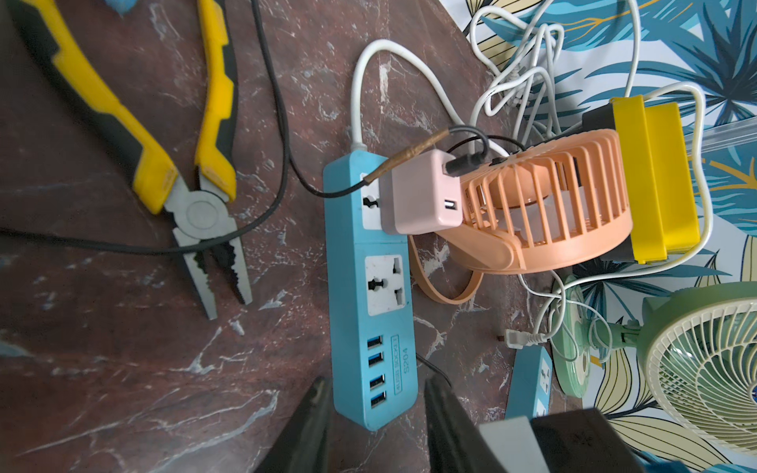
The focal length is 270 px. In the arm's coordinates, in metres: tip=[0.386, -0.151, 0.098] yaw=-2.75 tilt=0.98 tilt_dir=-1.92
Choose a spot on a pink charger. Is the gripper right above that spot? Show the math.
Pink charger: pixel (422, 196)
Going straight down, the gripper lands at: (278, 350)
Gap right in the picture ≈ 0.046 m
Gap up in the picture ≈ 0.080 m
Picture right, in the arm's axes = (cos(yaw), sin(yaw)) = (cos(-2.75), sin(-2.75)) = (-0.924, -0.382)
Picture up, in the arm's axes = (-sin(yaw), cos(yaw)) = (0.382, -0.924)
Move = gap right × picture right + gap up × picture up = 0.046 × (-0.924, -0.382) + 0.080 × (0.382, -0.924) = (-0.012, -0.091) m
New position = tip + move = (0.386, -0.151) + (-0.012, -0.091) = (0.374, -0.242) m
Length of the move = √((-0.012)² + (-0.091)²) = 0.092 m
Lined up (within 0.02 m)? 0.092 ≥ 0.02, so no
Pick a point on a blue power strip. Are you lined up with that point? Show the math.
Blue power strip: pixel (374, 370)
Going straight down, the gripper lands at: (278, 350)
Gap right in the picture ≈ 0.046 m
Gap up in the picture ≈ -0.012 m
Picture right, in the arm's axes = (cos(yaw), sin(yaw)) = (cos(-2.75), sin(-2.75)) = (-0.924, -0.382)
Picture up, in the arm's axes = (-sin(yaw), cos(yaw)) = (0.382, -0.924)
Move = gap right × picture right + gap up × picture up = 0.046 × (-0.924, -0.382) + (-0.012) × (0.382, -0.924) = (-0.047, -0.006) m
New position = tip + move = (0.386, -0.151) + (-0.047, -0.006) = (0.339, -0.157) m
Length of the move = √((-0.047)² + (-0.006)²) = 0.047 m
Lined up (within 0.02 m)? 0.047 ≥ 0.02, so no
